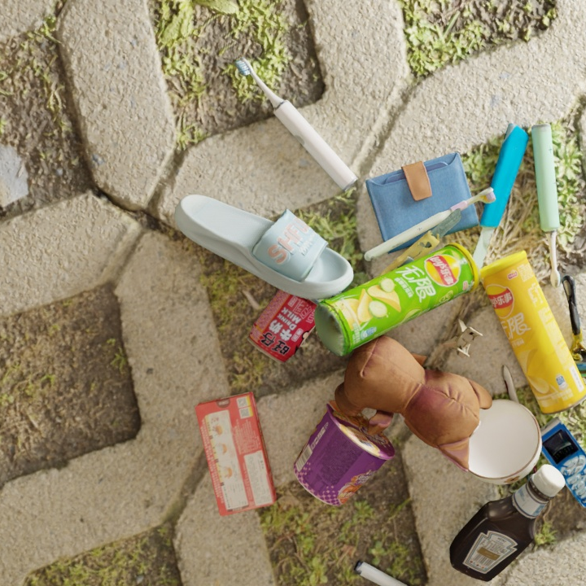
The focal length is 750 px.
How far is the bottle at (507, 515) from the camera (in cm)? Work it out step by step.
Edges: (456, 569), (559, 471)
Actual span parallel to the image plane ≈ 18.6 cm
Span in pixels = sqrt((559 - 456)^2 + (569 - 471)^2) = 142 px
Depth = focal length * actual span / span in pixels = 750 * 18.6 / 142 = 98.2 cm
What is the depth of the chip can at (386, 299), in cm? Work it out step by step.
Edges: (317, 335), (472, 258)
Actual span parallel to the image plane ≈ 21.8 cm
Span in pixels = sqrt((472 - 317)^2 + (335 - 258)^2) = 173 px
Depth = focal length * actual span / span in pixels = 750 * 21.8 / 173 = 94.5 cm
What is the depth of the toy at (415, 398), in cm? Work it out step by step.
Edges: (346, 367), (477, 425)
Actual span parallel to the image plane ≈ 18.6 cm
Span in pixels = sqrt((477 - 346)^2 + (425 - 367)^2) = 143 px
Depth = focal length * actual span / span in pixels = 750 * 18.6 / 143 = 97.6 cm
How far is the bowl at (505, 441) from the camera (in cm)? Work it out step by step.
Edges: (503, 399), (503, 484)
Actual span parallel to the image plane ≈ 11.3 cm
Span in pixels = 484 - 399 = 85 px
Depth = focal length * actual span / span in pixels = 750 * 11.3 / 85 = 99.7 cm
